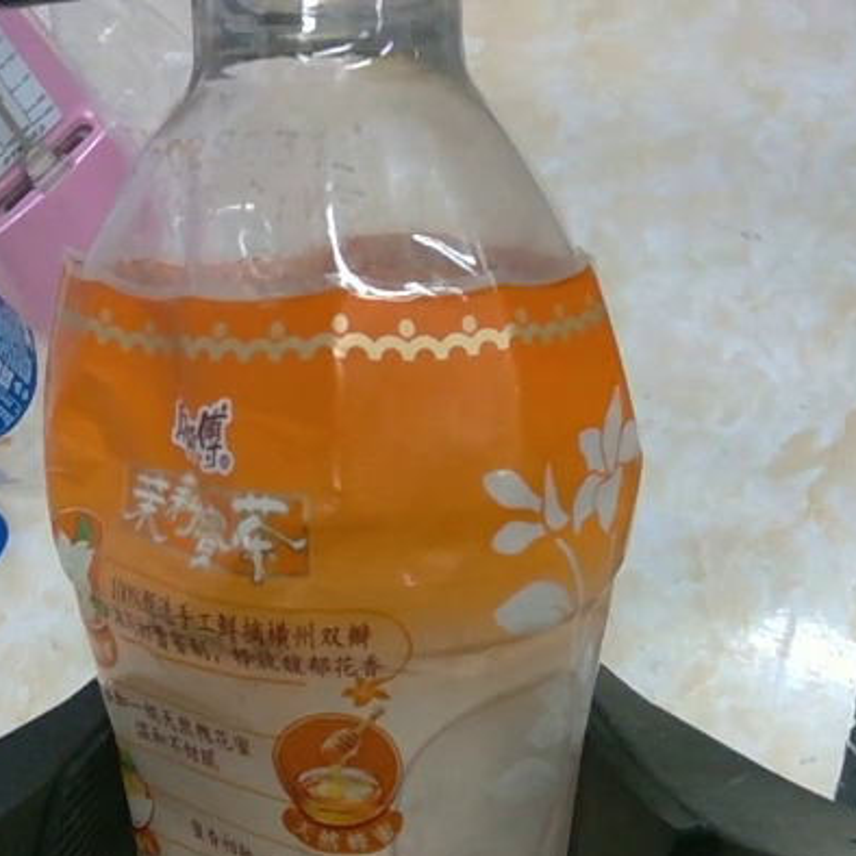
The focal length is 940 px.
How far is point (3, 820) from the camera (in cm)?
7.3
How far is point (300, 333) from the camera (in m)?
0.08
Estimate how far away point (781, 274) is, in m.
0.41
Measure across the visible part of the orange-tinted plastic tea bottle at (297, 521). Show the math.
Actual span ≈ 5.6 cm
Edges: (55, 521), (628, 521)
Span in pixels = 628 - 55 = 573 px
